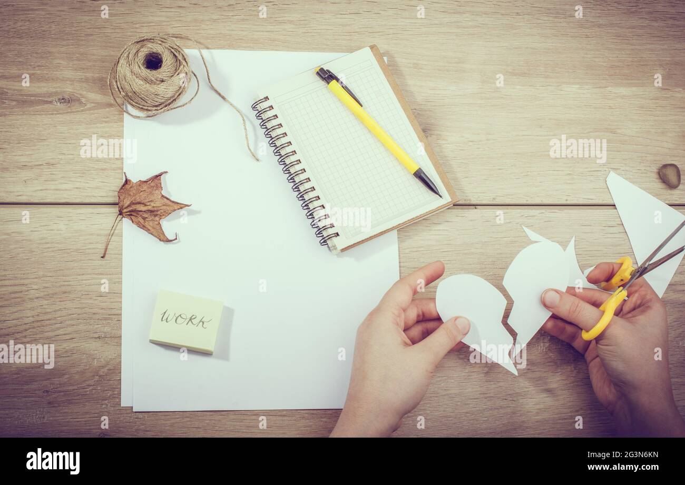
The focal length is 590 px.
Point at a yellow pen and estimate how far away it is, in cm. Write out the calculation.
Pixel: (373, 126)
Opposite edges: (319, 68), (440, 196)
Apparent span = √((440 - 319)² + (196 - 68)²) = 176 px
Physical span ≈ 14.0 cm
Depth = focal length × physical span / apparent span = 590 × 14.0 / 176 = 46.9 cm
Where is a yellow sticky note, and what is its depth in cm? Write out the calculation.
Pixel: (185, 321)
Opposite edges: (153, 315), (218, 327)
Apparent span = √((218 - 153)² + (327 - 315)²) = 66 px
Physical span ≈ 5.1 cm
Depth = focal length × physical span / apparent span = 590 × 5.1 / 66 = 45.6 cm
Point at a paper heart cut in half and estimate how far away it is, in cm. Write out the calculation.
Pixel: (520, 289)
Opposite edges: (463, 339), (574, 254)
Apparent span = √((574 - 463)² + (339 - 254)²) = 140 px
Physical span ≈ 10.9 cm
Depth = focal length × physical span / apparent span = 590 × 10.9 / 140 = 45.9 cm
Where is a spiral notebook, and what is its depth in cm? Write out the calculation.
Pixel: (351, 152)
Opposite edges: (299, 74), (400, 226)
Apparent span = √((400 - 299)² + (226 - 74)²) = 182 px
Physical span ≈ 14.5 cm
Depth = focal length × physical span / apparent span = 590 × 14.5 / 182 = 47.0 cm
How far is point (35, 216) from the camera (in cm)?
46.2
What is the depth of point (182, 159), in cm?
47.1
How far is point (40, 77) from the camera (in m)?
0.470
